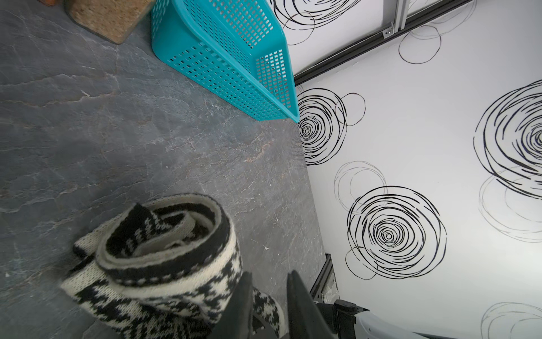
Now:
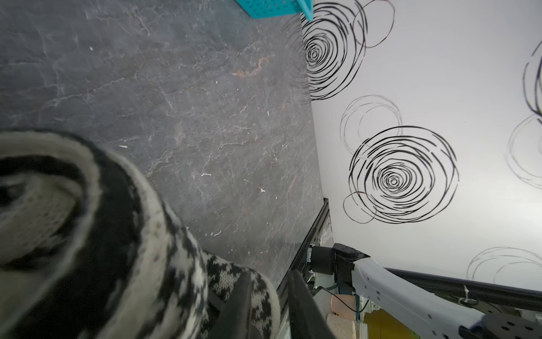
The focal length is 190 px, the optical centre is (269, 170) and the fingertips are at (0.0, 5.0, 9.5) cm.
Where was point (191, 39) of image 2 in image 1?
[218, 146]
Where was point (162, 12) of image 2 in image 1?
[202, 135]
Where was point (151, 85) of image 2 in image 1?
[194, 180]
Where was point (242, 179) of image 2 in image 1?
[250, 239]
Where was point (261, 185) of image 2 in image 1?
[265, 244]
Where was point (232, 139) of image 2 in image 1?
[242, 208]
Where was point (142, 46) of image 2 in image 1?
[191, 158]
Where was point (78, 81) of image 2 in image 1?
[159, 186]
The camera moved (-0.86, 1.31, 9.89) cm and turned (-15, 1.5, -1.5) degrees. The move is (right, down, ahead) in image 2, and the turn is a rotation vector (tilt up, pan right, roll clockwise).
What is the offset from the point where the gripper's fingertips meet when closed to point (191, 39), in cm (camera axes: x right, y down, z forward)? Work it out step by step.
In image 1: (218, 146)
Lens distortion: small, but non-square pixels can throw off triangulation
Estimated depth ≈ 22.7 cm
Right of the camera ≈ -9.4 cm
Down from the camera ≈ -14.7 cm
Offset = (right, down, depth) - fingertips = (-9.4, -14.7, 22.7) - (0.0, 5.0, 9.5) = (-9.4, -19.7, 13.2) cm
Would the fingertips close on that exact spot? no
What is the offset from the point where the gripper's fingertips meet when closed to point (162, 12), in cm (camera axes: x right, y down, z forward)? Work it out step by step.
In image 1: (202, 135)
Lens distortion: small, but non-square pixels can throw off triangulation
Estimated depth ≈ 19.7 cm
Right of the camera ≈ -11.1 cm
Down from the camera ≈ -15.5 cm
Offset = (right, down, depth) - fingertips = (-11.1, -15.5, 19.7) - (0.0, 5.0, 9.5) = (-11.1, -20.5, 10.2) cm
Would the fingertips close on that exact spot? no
